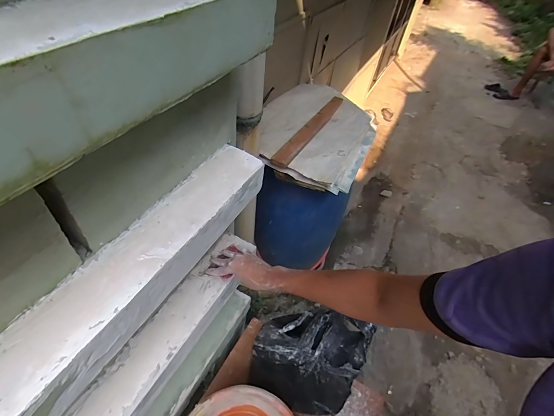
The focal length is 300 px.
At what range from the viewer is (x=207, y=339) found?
0.880 meters

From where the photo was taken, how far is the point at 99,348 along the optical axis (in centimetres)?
35.8

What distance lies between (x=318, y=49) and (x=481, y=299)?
1.602 metres

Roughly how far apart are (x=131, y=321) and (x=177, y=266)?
0.088 metres

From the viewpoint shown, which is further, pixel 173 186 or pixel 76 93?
pixel 173 186

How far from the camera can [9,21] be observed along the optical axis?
202 millimetres

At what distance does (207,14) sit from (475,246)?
203.2cm

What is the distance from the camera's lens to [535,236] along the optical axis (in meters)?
1.912

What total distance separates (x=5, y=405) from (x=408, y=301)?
0.452 m

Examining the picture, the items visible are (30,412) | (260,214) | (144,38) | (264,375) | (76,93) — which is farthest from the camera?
(260,214)

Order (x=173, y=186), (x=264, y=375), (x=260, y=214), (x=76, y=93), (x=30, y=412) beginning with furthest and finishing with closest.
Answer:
(x=260, y=214), (x=264, y=375), (x=173, y=186), (x=30, y=412), (x=76, y=93)

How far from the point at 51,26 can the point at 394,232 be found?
1.948 metres

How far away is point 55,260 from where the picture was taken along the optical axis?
0.352 m

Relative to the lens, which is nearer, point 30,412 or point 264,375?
point 30,412

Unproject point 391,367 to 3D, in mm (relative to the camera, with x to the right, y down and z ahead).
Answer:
(516, 718, 1359)

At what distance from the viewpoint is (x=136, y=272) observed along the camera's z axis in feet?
1.289

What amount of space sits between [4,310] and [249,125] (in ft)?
1.775

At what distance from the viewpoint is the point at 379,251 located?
1.819m

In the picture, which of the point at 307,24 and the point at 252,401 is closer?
the point at 252,401

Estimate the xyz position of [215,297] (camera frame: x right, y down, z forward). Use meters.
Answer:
(-0.139, 0.201, 0.677)

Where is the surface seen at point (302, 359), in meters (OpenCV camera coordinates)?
(0.065, 0.386, 0.772)

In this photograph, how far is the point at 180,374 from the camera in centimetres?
80.9

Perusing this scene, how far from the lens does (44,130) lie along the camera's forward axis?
19.9 cm
